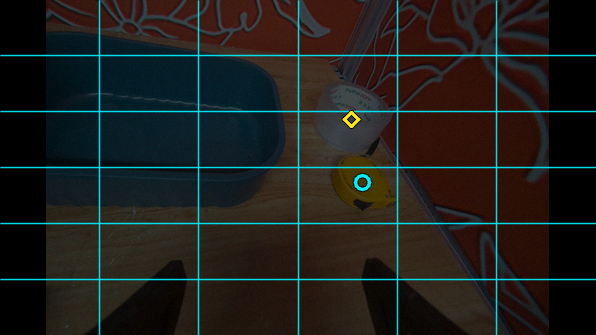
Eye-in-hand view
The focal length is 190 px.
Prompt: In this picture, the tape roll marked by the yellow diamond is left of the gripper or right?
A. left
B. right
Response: B.

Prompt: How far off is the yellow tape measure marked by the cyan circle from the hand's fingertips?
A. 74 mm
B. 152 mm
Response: B.

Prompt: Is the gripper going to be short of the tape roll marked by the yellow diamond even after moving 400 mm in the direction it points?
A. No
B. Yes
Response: A.

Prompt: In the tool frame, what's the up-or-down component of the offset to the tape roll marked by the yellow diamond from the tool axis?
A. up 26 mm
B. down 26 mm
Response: A.

